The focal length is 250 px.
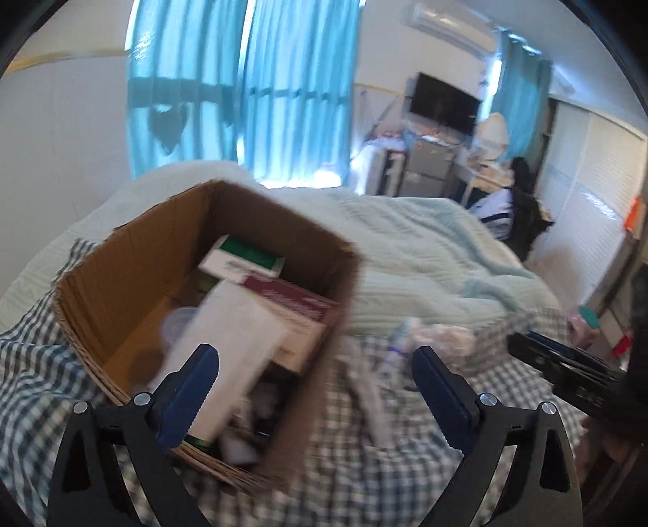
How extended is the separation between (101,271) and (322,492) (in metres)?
0.310

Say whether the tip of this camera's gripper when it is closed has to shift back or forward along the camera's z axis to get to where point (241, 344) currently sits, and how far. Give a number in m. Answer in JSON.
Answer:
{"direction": "forward", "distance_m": 0.054}

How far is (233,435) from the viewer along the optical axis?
0.608 feet

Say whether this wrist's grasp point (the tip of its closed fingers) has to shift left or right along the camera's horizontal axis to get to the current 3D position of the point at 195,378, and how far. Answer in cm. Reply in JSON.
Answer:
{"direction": "left", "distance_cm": 4.5}

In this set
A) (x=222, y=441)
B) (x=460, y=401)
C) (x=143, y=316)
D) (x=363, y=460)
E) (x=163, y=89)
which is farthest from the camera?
(x=163, y=89)

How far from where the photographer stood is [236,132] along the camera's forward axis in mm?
1654

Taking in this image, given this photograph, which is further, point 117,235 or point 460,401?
point 117,235

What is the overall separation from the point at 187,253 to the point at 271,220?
132 mm

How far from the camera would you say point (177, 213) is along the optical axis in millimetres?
263

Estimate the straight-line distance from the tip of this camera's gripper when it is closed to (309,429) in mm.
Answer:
71

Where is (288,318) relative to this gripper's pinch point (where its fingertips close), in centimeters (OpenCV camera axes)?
(-2.4, 0.3, 10.0)

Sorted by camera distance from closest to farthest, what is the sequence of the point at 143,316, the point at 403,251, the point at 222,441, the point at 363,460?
the point at 222,441, the point at 363,460, the point at 143,316, the point at 403,251

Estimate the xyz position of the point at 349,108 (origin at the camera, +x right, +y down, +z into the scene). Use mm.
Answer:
(304, -1460, 1795)

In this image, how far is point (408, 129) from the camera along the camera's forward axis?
5.859 feet

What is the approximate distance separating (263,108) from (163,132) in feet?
4.471

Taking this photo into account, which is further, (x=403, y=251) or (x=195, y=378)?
(x=403, y=251)

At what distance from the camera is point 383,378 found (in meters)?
0.314

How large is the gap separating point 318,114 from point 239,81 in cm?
77.2

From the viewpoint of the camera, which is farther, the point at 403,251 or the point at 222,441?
the point at 403,251

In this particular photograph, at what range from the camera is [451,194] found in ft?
6.818

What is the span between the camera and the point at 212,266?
28.3 cm

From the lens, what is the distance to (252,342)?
7.46 inches

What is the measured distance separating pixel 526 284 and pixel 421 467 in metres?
0.429

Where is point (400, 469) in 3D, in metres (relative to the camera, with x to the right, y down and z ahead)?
(0.097, 0.215, 0.207)

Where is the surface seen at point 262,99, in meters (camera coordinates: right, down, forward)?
(-0.463, -1.602, 1.796)

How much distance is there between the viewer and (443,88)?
1530 mm

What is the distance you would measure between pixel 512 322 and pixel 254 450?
0.449 m
